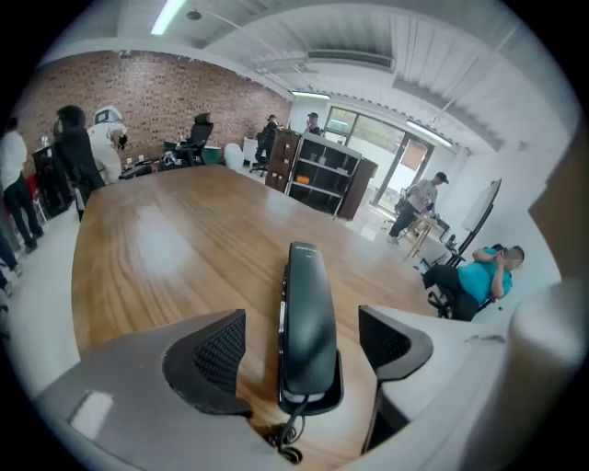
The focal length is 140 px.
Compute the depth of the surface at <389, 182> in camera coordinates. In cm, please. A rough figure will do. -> roughly 339 cm
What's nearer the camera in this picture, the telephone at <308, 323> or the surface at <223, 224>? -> the telephone at <308, 323>
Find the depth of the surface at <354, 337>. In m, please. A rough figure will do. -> roughly 0.15 m
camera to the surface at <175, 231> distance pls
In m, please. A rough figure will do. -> roughly 0.20 m
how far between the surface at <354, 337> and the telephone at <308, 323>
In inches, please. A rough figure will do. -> roughly 4 in
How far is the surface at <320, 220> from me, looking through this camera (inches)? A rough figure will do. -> roughly 15 in
